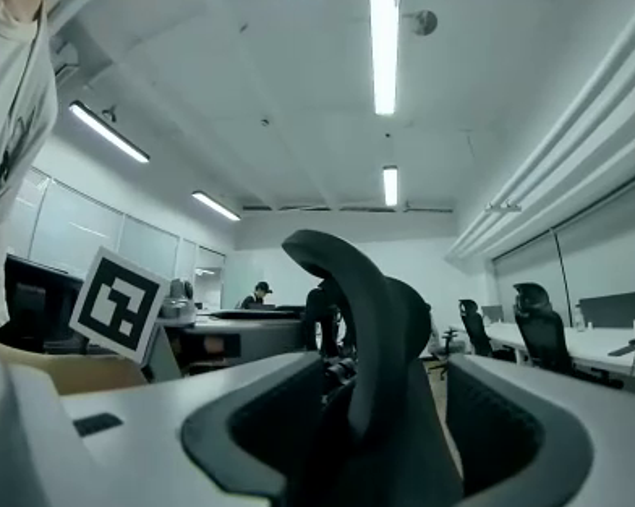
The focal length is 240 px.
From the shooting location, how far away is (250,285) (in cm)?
553.2

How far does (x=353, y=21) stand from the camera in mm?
1572

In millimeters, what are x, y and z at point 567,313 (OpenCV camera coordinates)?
(2436, 662, 1626)

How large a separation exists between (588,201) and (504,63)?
147.2cm

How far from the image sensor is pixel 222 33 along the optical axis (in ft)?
5.988

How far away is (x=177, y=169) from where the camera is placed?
430.6 centimetres

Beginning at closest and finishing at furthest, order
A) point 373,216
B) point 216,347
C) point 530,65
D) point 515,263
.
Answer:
1. point 216,347
2. point 530,65
3. point 515,263
4. point 373,216

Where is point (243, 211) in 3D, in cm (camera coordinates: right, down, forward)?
(-186.8, -103.7, 618.0)

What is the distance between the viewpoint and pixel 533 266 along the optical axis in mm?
2248

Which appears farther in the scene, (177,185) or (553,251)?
(177,185)

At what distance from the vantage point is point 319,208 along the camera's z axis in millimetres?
5570

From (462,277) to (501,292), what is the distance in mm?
1040

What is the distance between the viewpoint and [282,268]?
542.7cm

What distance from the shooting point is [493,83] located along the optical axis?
5.510 ft

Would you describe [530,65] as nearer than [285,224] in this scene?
Yes

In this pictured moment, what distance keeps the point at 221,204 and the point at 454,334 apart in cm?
451.1

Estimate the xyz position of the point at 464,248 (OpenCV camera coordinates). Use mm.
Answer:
(2466, -62, 3659)

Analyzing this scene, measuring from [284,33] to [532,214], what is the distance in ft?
10.105

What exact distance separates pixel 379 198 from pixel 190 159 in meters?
3.728

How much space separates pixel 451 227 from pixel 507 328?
2.877 metres

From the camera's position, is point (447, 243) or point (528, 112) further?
point (447, 243)

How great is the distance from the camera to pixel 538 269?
2154mm

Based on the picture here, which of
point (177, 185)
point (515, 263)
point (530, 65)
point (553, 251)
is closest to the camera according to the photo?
point (530, 65)
